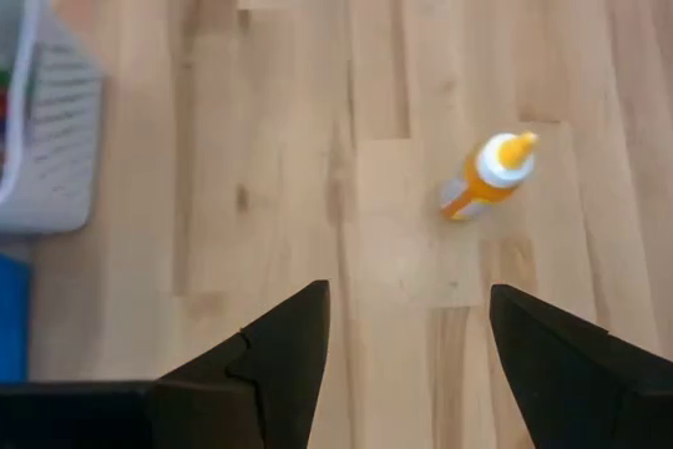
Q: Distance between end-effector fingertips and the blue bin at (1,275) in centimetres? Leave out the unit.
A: 26.2
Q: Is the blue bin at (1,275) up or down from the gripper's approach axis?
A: down
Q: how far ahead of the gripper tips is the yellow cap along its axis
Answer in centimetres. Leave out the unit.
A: 10.5
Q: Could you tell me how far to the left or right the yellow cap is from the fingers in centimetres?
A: 6.0 to the right
